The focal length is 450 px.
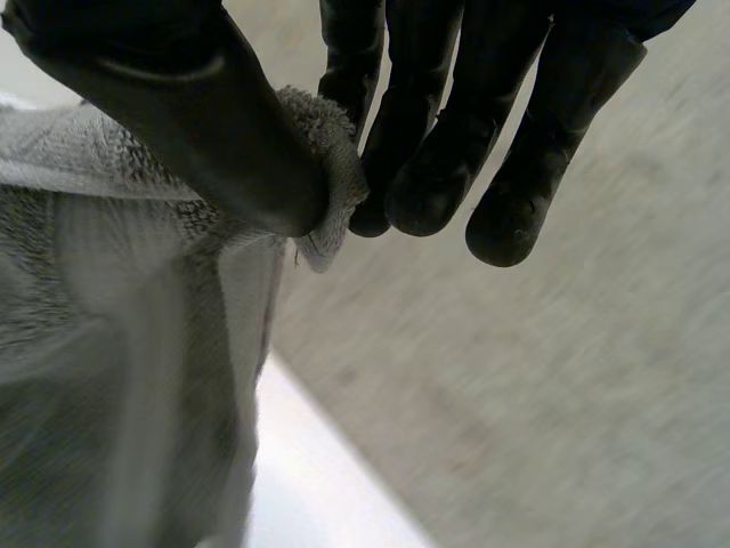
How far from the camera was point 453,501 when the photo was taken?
624mm

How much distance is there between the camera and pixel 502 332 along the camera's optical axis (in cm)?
61.6

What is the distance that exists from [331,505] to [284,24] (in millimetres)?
747

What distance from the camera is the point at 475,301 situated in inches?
24.82

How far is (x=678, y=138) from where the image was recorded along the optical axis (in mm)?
552

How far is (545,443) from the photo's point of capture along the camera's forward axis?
589mm

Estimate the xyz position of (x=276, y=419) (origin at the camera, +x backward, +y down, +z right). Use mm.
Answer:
(-617, 205, -116)

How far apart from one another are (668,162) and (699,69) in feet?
0.381

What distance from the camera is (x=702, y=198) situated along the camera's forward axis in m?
0.541

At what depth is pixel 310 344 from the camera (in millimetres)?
713

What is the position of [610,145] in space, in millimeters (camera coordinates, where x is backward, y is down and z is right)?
(-579, -162, 324)

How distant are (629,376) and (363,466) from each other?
38.6 cm

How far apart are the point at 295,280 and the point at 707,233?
56.1cm

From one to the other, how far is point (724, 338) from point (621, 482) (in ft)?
0.705

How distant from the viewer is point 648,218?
0.561 m

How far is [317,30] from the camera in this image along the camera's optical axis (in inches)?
29.11

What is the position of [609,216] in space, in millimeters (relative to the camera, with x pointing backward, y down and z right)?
(-576, -70, 321)

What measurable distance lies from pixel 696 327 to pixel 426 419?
1.183ft
